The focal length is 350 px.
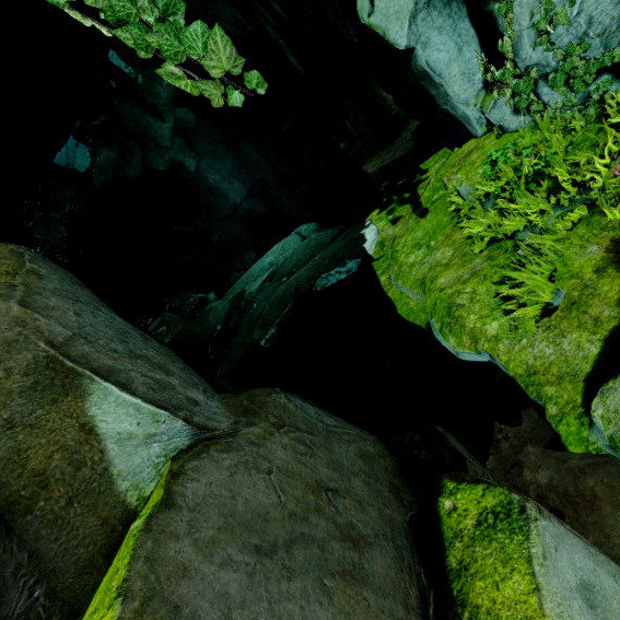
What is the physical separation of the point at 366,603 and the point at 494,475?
2389mm

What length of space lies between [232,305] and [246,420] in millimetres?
11448

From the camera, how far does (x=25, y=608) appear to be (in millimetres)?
1349

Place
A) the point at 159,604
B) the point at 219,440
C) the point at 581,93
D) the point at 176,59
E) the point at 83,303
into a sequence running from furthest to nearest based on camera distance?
the point at 581,93, the point at 83,303, the point at 219,440, the point at 176,59, the point at 159,604

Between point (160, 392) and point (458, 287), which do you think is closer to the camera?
point (160, 392)

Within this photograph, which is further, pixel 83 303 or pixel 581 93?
pixel 581 93

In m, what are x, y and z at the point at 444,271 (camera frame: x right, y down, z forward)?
(2.06, -0.59, 5.40)

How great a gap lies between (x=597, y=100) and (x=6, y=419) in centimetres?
626

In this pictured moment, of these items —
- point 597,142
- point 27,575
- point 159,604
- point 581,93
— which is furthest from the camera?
point 581,93

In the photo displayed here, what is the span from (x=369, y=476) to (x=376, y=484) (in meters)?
0.08

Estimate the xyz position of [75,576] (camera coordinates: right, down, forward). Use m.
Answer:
(-1.00, 1.14, 1.49)

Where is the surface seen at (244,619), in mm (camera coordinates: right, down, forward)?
(-234, 1100, 1253)

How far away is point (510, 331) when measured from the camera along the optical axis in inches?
147

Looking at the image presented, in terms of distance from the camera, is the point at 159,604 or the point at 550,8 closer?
the point at 159,604

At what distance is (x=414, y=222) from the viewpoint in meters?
7.41

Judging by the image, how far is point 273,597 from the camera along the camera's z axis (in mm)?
1393

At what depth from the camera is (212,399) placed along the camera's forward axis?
8.24ft

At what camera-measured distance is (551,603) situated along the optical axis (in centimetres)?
157

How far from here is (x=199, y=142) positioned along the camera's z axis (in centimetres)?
2046

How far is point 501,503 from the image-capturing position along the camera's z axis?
6.21 feet

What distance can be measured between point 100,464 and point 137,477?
188 millimetres

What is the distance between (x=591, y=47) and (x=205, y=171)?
20.0m

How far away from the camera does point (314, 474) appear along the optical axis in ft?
7.49
